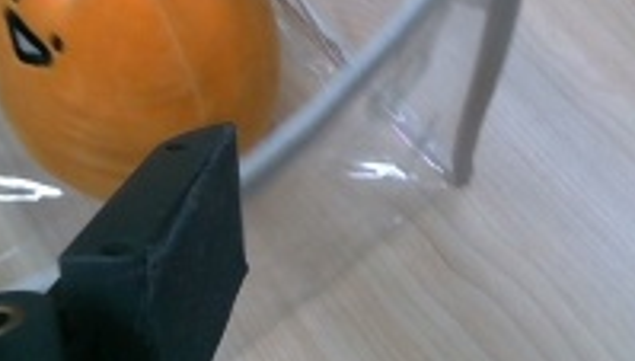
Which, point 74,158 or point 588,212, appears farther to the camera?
point 588,212

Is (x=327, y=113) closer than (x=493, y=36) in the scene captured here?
Yes

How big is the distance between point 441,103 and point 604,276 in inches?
4.52

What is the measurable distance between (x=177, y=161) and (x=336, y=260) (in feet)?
0.800

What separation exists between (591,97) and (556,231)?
0.247ft

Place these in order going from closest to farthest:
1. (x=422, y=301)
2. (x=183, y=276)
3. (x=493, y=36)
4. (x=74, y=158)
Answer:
(x=183, y=276), (x=493, y=36), (x=74, y=158), (x=422, y=301)

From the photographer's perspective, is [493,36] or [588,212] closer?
[493,36]

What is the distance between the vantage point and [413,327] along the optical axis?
12.50 inches

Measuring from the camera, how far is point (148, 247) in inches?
2.81

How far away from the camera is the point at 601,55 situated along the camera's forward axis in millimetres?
352

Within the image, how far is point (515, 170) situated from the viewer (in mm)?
336

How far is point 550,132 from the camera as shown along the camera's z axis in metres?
0.341

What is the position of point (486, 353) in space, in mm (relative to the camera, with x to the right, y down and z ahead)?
(76, 77, 311)

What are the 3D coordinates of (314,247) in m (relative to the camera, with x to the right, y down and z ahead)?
(0.000, 0.031, 0.333)

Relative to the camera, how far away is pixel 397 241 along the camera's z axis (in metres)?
0.330

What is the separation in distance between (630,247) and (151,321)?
0.300 meters

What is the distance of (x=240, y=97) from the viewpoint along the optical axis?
0.890ft

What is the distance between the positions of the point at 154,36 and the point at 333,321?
151 mm

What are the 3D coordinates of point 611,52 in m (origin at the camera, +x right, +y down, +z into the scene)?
(0.157, -0.068, 0.352)

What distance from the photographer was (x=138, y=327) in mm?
71

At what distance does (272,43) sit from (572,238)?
0.168 m

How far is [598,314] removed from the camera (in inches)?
12.28

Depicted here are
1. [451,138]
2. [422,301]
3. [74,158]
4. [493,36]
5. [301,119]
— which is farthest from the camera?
[451,138]
